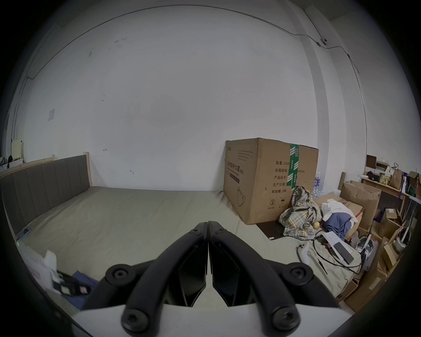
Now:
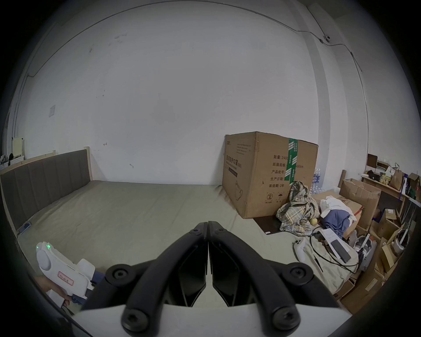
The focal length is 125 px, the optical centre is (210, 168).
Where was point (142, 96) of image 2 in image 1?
[142, 101]
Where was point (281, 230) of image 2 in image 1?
[284, 235]
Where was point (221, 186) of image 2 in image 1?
[223, 192]
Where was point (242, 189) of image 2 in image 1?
[244, 195]
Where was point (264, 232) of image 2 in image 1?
[268, 237]
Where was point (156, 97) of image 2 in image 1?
[156, 103]
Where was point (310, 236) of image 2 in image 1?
[313, 240]
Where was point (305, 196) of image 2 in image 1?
[307, 200]
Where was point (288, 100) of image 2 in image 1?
[287, 105]
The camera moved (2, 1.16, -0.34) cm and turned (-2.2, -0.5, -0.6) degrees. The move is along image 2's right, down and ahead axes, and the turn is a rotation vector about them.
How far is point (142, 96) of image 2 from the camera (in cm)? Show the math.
Same point in image 1: (142, 101)
Lens distortion: too large to triangulate
Estimated depth ≈ 95.5 cm
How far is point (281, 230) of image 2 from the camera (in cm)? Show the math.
Same point in image 1: (284, 235)
Lens distortion: too large to triangulate
Estimated depth ≈ 55.3 cm
